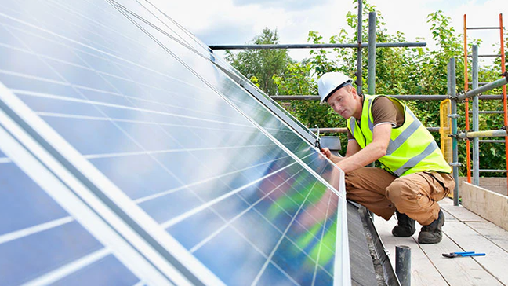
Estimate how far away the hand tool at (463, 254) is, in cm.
349.6
